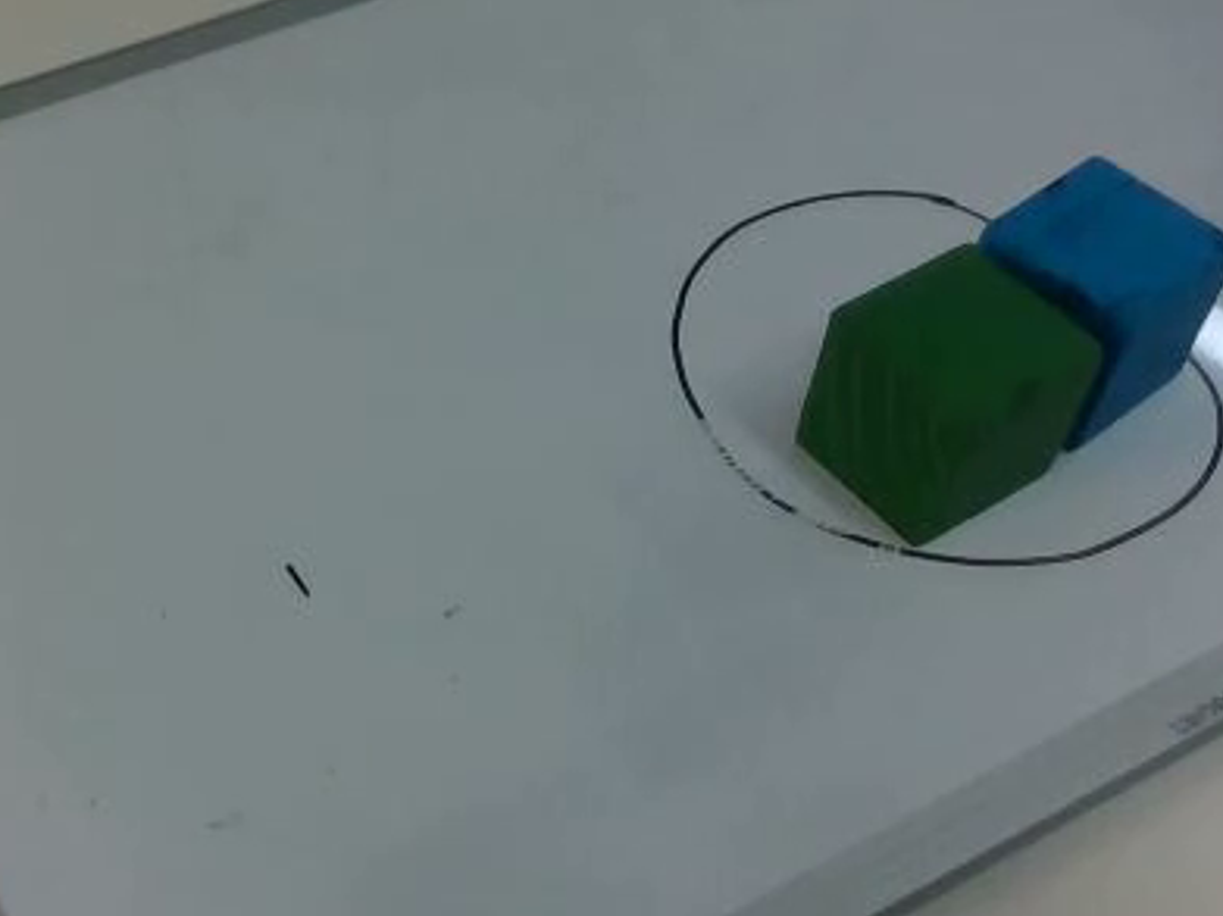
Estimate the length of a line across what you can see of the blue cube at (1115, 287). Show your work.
True span ≈ 6.6 cm
Edge pixels: (1050, 186), (1174, 378)
Apparent span = √((1174 − 1050)² + (378 − 186)²) = 229 px
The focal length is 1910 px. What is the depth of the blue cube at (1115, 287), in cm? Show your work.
Distance from the camera = focal length × true span / apparent span = 1910 × 6.6 / 229 = 55.0 cm
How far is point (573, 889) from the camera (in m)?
0.444
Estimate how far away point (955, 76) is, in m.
0.651
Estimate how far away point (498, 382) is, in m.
0.552
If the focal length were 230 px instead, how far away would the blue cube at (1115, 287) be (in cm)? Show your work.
Distance from the camera = focal length × true span / apparent span = 230 × 6.6 / 229 = 6.6 cm
